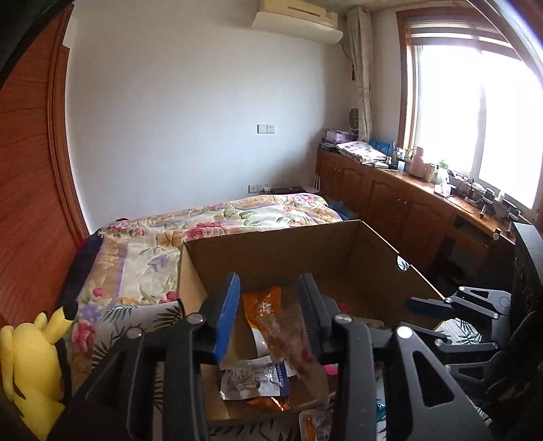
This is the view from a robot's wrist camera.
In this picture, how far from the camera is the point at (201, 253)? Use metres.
About 0.294 metres
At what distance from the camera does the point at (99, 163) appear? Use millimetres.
About 1334 millimetres
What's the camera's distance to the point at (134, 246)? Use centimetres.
About 83.2 centimetres
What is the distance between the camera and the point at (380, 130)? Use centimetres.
About 164.6 centimetres
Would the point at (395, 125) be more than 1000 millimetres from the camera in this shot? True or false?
True
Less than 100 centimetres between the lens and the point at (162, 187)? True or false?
False
